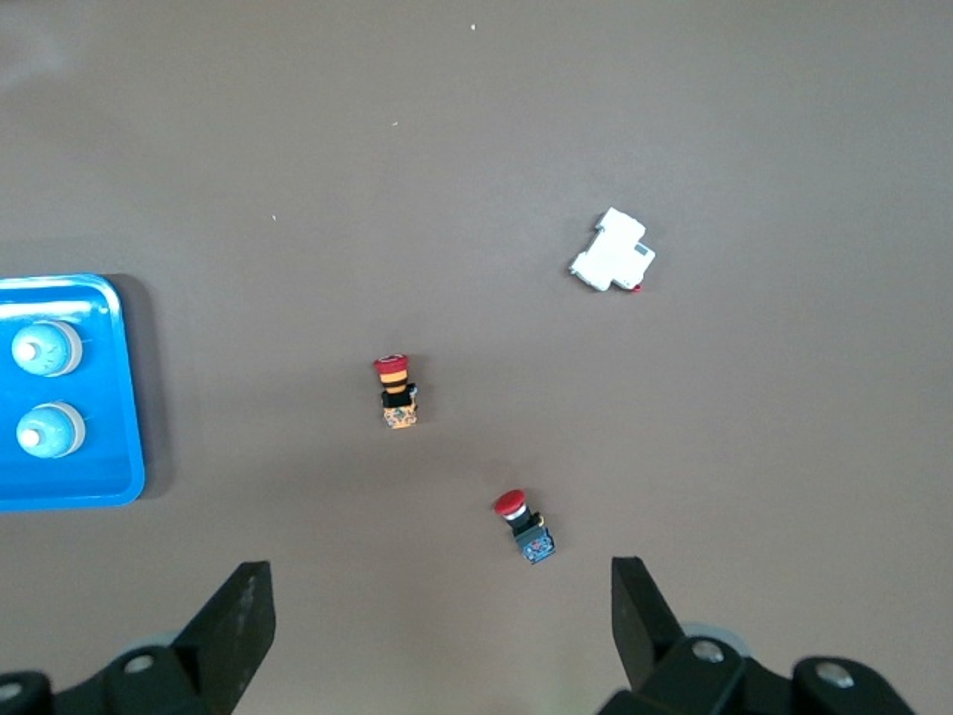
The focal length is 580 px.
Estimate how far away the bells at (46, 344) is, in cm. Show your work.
Physical size ~ 6.0 cm
Opposite edges: (46, 321), (46, 376)
Apparent size = 376 - 321 = 55 px
Depth = focal length * physical size / apparent size = 580 * 6.0 / 55 = 63.3 cm
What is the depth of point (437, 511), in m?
0.676
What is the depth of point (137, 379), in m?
0.666
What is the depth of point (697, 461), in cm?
65.7
